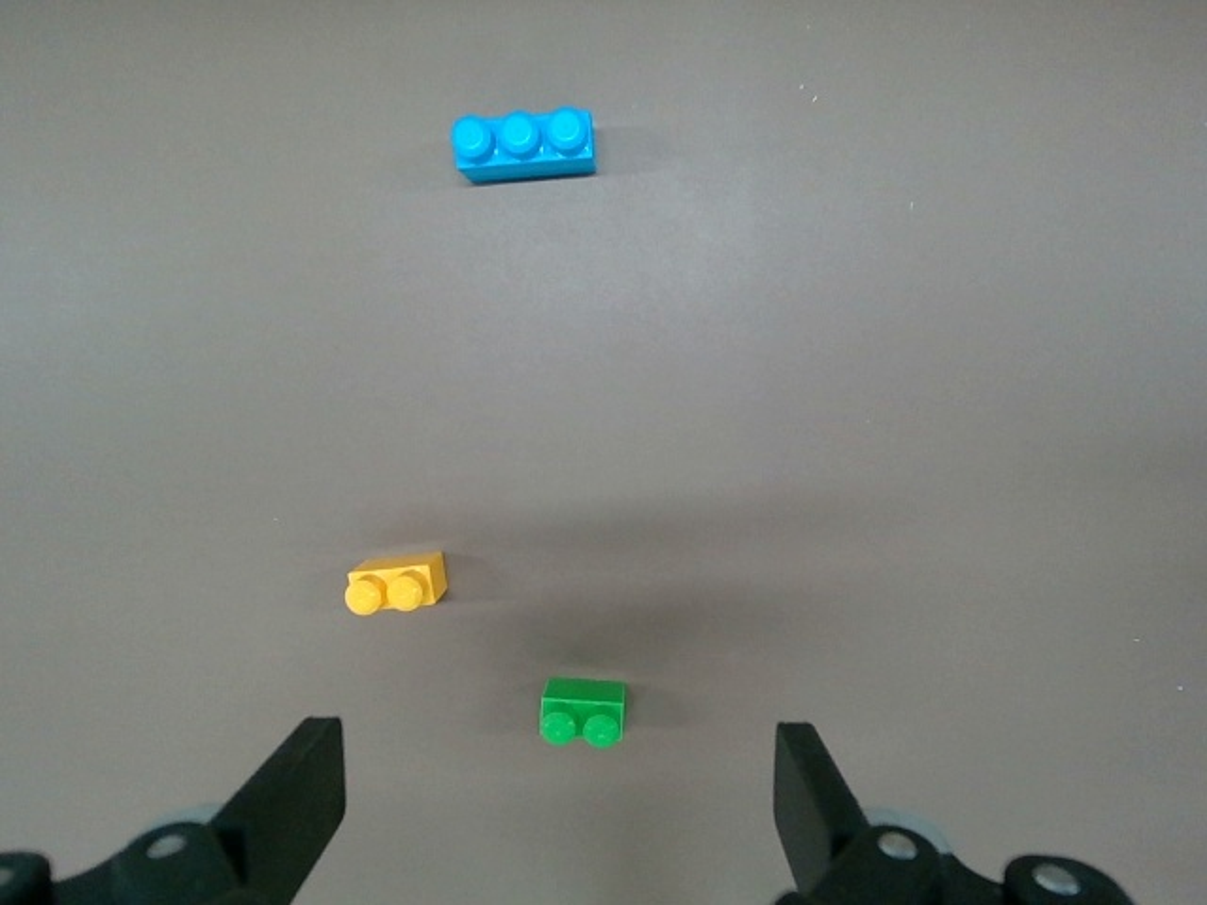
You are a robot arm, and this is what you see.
Turned a quarter turn counterclockwise, would the green two-stud brick at pixel [583, 711] sit above the yellow block at pixel [396, 585] in the picture? -> Yes.
Should a rope on the yellow block at pixel [396, 585] be pulled leftwards to centre it in the frame? -> No.
If the items were listed from top to bottom as they appear in the image, would the blue three-stud brick at pixel [523, 144] come after the yellow block at pixel [396, 585]? -> No.
